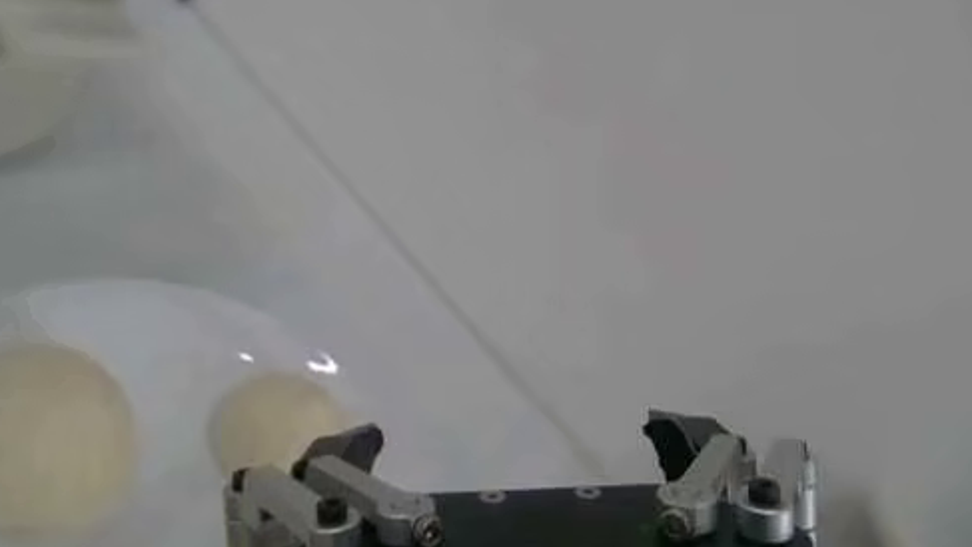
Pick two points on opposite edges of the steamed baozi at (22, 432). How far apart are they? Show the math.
Actual span ~ 9.0 cm
Endpoints: (22, 342), (22, 538)
Apparent span = 538 - 342 = 196 px
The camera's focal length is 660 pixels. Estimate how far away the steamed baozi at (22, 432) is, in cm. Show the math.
Distance = focal length * actual span / apparent span = 660 * 9.0 / 196 = 30.3 cm
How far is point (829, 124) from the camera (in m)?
0.54
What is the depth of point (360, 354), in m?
0.54
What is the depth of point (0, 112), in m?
0.35
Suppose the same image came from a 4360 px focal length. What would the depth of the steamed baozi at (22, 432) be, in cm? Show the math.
Distance = focal length * actual span / apparent span = 4360 * 9.0 / 196 = 200.2 cm
